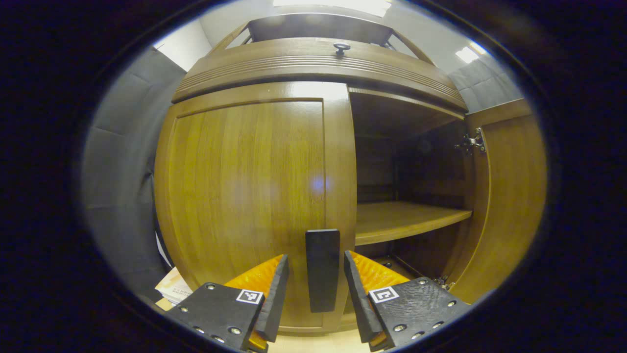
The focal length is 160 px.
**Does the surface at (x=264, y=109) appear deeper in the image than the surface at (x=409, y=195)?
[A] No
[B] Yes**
[A] No

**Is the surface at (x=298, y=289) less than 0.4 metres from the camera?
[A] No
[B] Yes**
[B] Yes

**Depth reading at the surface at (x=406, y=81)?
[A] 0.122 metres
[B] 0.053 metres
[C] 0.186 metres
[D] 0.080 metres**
[C] 0.186 metres

